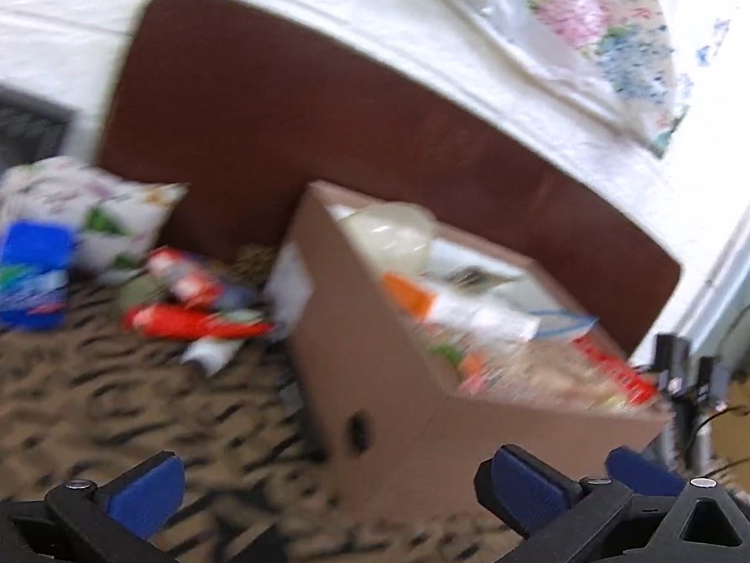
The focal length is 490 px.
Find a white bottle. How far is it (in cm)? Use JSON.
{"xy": [210, 352], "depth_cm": 32.7}
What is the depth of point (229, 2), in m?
0.313
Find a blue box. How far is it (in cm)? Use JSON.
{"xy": [27, 280], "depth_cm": 26.6}
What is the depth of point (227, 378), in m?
0.338
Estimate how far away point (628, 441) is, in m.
0.351
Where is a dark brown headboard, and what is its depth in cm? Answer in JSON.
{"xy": [386, 124], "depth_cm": 41.3}
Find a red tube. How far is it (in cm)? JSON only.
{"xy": [197, 323], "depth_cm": 34.4}
